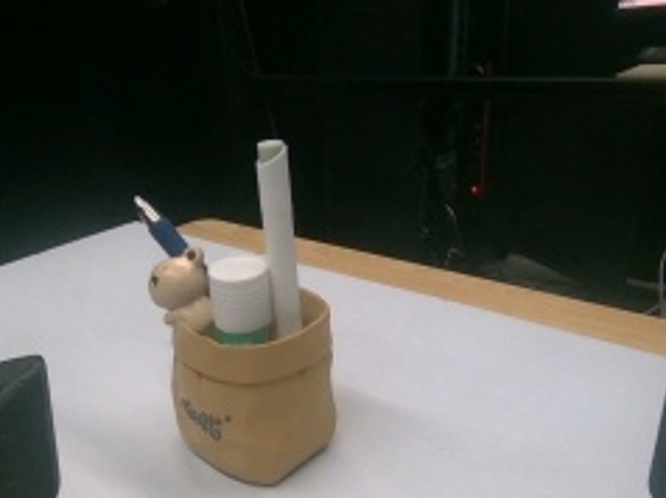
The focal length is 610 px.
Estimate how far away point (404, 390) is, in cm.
35.9
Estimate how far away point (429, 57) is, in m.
1.886
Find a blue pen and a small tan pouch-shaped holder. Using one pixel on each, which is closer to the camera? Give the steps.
Blue pen: pixel (160, 225), depth: about 29.7 cm
Small tan pouch-shaped holder: pixel (253, 398), depth: about 26.8 cm
Compare the depths: 26.8 < 29.7
Closer: small tan pouch-shaped holder
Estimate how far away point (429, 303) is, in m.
0.463
